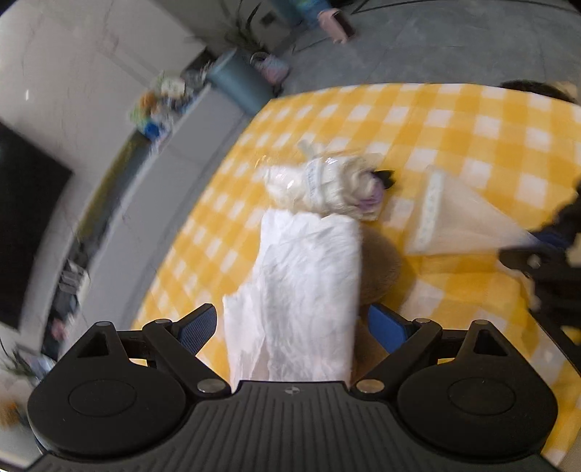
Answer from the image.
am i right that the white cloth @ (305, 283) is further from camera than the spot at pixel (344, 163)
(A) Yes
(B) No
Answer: B
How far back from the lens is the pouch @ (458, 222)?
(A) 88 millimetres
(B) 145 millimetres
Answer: B
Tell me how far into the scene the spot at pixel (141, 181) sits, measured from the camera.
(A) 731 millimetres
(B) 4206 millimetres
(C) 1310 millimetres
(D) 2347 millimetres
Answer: C
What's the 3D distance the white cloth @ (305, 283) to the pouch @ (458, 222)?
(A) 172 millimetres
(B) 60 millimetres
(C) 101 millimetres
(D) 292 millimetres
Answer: C
